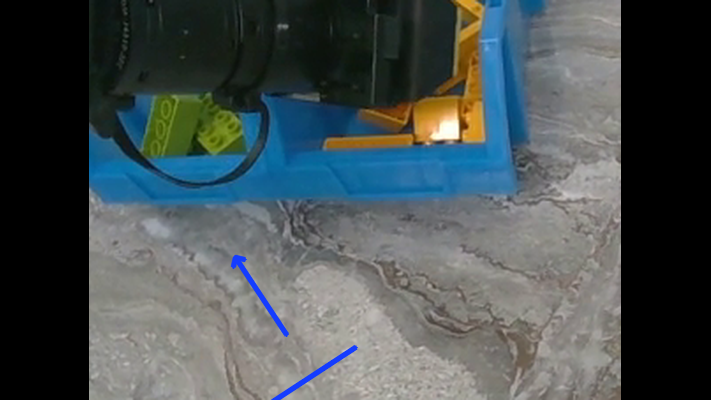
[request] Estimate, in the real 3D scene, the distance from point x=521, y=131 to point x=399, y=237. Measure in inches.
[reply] 4.1 inches or so.
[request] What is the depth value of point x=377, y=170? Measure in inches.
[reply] 16.6 inches.
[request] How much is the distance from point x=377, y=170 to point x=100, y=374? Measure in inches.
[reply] roughly 8.9 inches
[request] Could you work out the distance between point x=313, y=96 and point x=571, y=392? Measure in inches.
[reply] Looks like 7.9 inches.
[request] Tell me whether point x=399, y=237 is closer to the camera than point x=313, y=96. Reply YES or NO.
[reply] NO.
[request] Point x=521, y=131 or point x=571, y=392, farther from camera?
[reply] Point x=521, y=131 lies farther out.
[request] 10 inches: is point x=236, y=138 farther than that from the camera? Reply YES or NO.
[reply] YES.
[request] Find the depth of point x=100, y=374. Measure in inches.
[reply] Its depth is about 18.2 inches.
